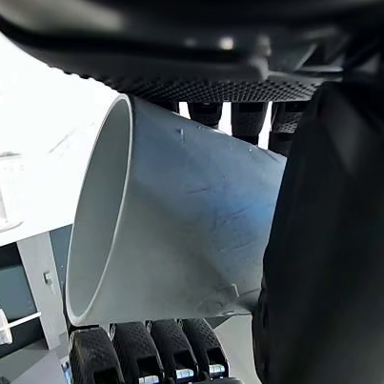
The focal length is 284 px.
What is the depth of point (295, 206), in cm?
6.4
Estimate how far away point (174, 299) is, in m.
0.086
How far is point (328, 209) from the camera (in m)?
0.058
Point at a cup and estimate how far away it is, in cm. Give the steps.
Pixel: (183, 223)
Edge pixels: (153, 319), (193, 121)
Size in the image = sqrt((193 - 153)^2 + (319 - 121)^2) = 202 px
Real size ≈ 6.3 cm
Depth = focal length * real size / size in the image = 284 * 6.3 / 202 = 8.9 cm
